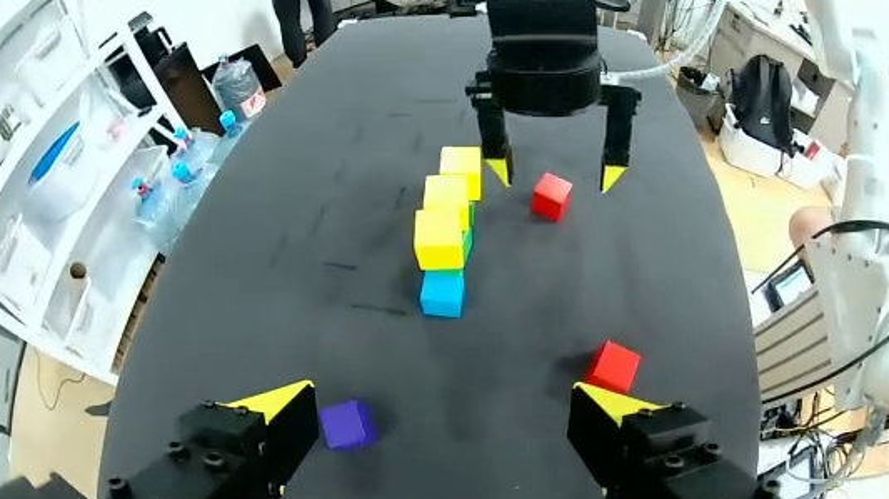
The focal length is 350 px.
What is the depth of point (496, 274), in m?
0.305
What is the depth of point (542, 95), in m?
0.177
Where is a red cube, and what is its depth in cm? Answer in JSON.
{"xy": [612, 369], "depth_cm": 22.3}
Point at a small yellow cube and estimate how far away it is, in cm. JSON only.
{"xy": [446, 189], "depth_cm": 24.3}
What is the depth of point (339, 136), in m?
0.431
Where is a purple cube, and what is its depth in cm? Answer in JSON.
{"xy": [349, 428], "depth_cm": 22.1}
